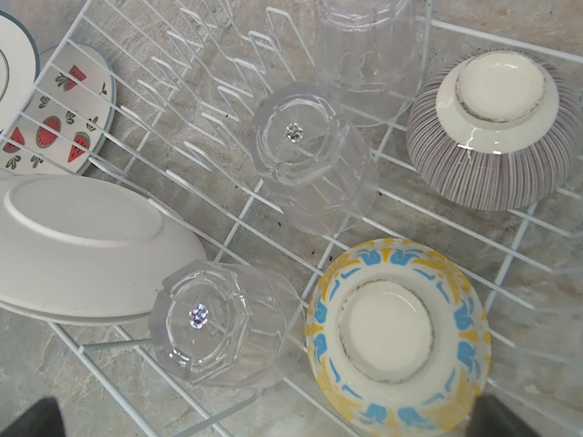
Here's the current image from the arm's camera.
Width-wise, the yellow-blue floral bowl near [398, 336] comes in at 108 mm.
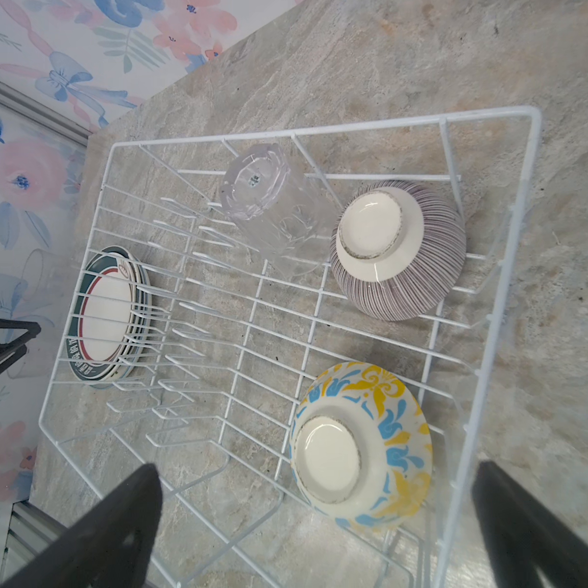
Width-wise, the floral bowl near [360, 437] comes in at 103 mm.
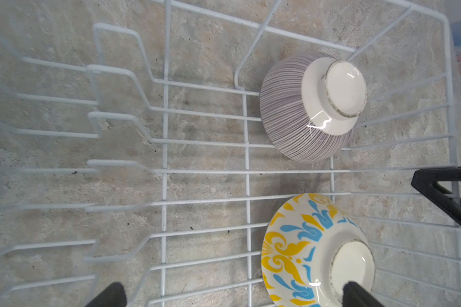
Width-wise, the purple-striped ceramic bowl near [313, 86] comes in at 95 mm.
